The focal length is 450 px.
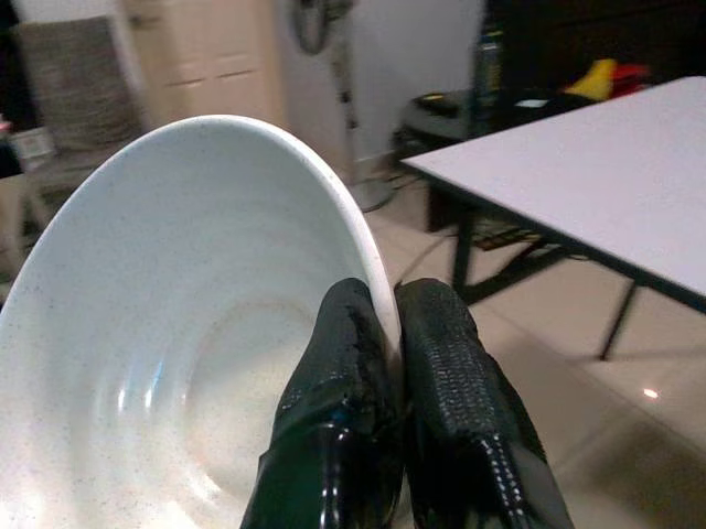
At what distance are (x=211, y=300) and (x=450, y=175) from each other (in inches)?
17.09

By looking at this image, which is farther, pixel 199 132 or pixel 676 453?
pixel 676 453

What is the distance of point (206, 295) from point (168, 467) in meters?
0.054

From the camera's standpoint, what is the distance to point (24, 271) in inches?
5.50

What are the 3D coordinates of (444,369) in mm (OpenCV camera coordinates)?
(12, 15, 62)

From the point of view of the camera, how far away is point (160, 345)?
0.483ft

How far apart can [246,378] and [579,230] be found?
1.200ft

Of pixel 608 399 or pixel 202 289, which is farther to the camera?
pixel 608 399

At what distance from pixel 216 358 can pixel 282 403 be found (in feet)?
0.275

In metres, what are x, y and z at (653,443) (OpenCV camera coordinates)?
(0.602, 0.368, 0.895)

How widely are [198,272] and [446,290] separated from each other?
0.091 m

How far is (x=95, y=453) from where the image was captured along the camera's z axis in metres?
0.143

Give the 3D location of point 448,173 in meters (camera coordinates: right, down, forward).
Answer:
(0.115, -0.104, 0.538)

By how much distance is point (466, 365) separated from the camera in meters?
0.062

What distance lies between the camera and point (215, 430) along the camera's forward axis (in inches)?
5.45

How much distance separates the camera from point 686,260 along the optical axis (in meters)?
0.356

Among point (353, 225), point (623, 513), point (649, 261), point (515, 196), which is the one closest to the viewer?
point (353, 225)

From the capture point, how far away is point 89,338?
0.147 meters

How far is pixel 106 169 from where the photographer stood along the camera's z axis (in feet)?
0.429

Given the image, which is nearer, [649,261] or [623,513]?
[649,261]

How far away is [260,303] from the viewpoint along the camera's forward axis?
0.456ft

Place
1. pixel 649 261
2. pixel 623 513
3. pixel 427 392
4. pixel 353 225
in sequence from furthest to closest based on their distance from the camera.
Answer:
pixel 623 513, pixel 649 261, pixel 353 225, pixel 427 392

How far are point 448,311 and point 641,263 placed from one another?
357mm
